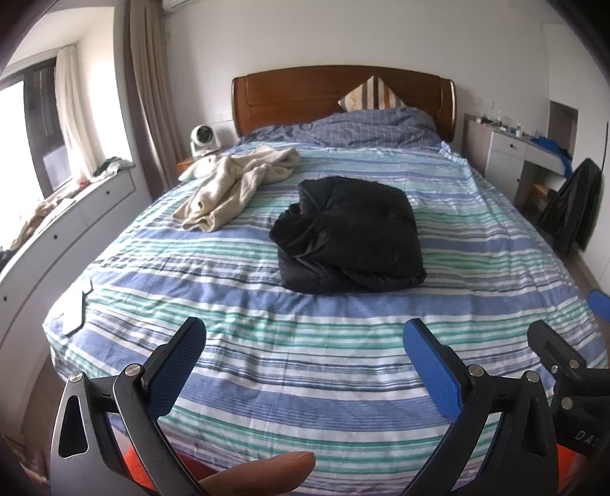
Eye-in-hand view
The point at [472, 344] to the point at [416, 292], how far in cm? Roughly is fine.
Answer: Around 15 centimeters.
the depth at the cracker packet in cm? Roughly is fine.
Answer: I don't see a cracker packet.
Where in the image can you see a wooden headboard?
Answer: [343, 90]
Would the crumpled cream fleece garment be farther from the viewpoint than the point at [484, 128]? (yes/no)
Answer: No.
